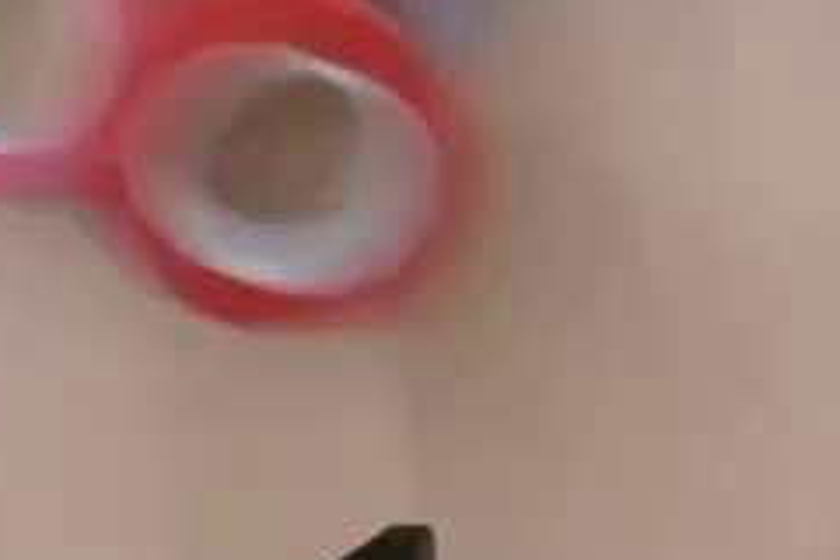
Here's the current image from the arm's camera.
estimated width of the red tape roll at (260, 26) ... 6.1 centimetres
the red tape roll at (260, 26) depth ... 19.0 centimetres
